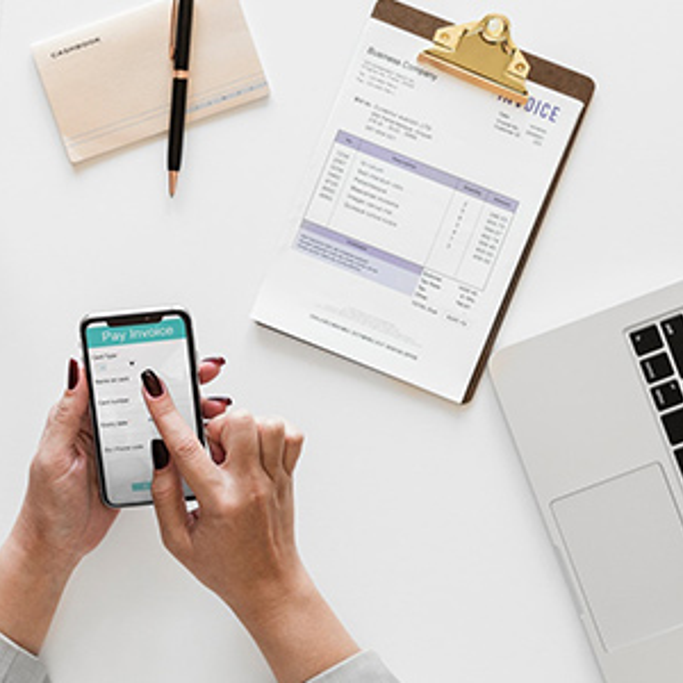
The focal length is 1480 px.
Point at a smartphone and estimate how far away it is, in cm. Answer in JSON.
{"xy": [126, 395], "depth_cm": 98.3}
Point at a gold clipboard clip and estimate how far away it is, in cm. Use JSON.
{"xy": [483, 55], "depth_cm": 103.8}
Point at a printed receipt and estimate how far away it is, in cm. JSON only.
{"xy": [417, 215], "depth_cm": 105.0}
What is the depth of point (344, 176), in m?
1.05
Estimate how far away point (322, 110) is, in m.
1.05
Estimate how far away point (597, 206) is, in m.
1.05
